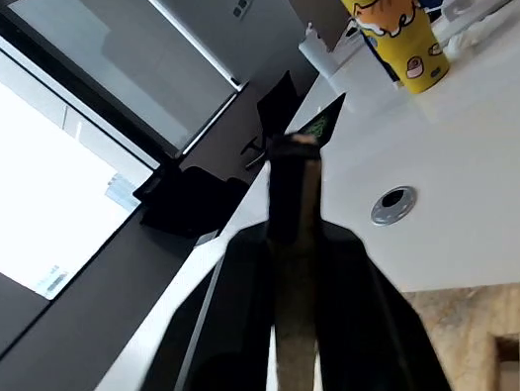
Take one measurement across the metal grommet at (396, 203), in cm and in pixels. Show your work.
Actual size ≈ 5.8 cm
Opposite edges: (372, 220), (415, 191)
Apparent size = sqrt((415 - 372)^2 + (220 - 191)^2) = 52 px
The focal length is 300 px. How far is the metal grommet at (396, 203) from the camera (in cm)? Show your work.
Depth = focal length * actual size / apparent size = 300 * 5.8 / 52 = 33.5 cm
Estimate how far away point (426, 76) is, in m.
0.490
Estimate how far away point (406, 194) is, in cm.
34.7
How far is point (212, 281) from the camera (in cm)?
6.8
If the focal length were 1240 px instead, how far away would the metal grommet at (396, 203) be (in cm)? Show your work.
Depth = focal length * actual size / apparent size = 1240 * 5.8 / 52 = 138.3 cm
